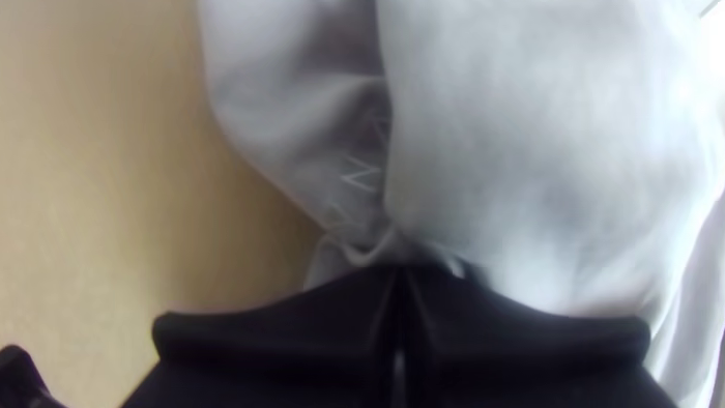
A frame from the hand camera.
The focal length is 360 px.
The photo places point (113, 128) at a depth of 0.13m.
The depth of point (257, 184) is 0.12m.
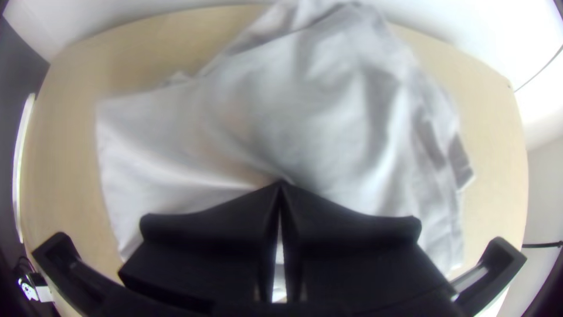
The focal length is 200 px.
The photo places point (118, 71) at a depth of 0.20m.
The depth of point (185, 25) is 0.22m.
